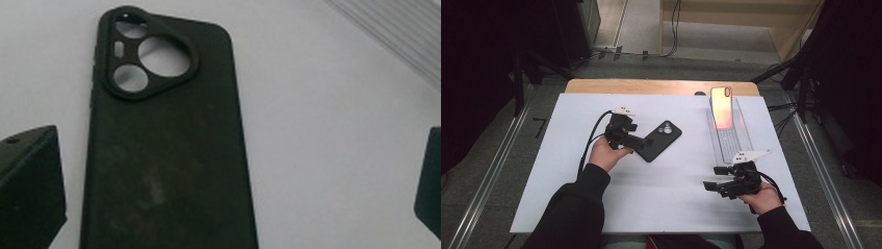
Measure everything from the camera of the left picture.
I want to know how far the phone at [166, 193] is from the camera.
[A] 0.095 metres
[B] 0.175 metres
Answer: B
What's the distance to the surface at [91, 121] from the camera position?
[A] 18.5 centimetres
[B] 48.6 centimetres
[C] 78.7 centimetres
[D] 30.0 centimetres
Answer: A
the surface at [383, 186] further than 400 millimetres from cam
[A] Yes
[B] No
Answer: B
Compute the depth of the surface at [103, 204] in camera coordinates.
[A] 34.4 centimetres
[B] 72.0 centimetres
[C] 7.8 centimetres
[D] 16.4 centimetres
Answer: D
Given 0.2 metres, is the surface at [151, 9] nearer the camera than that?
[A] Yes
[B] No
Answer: B
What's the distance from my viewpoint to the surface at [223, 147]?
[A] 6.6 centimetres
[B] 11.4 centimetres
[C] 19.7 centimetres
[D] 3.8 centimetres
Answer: C
